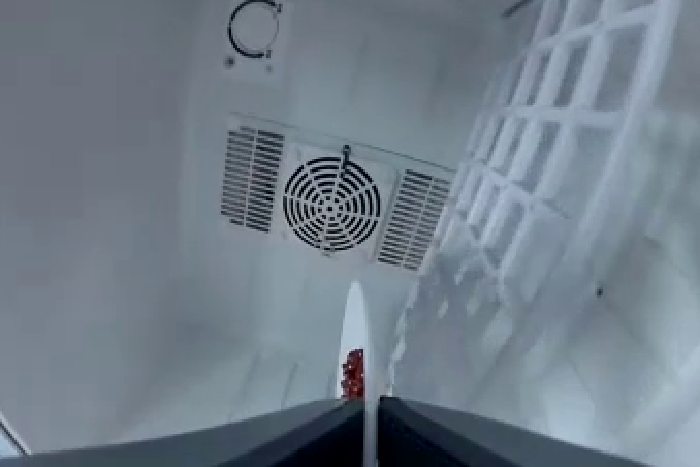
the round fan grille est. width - 3 inches
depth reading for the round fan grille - 10 inches
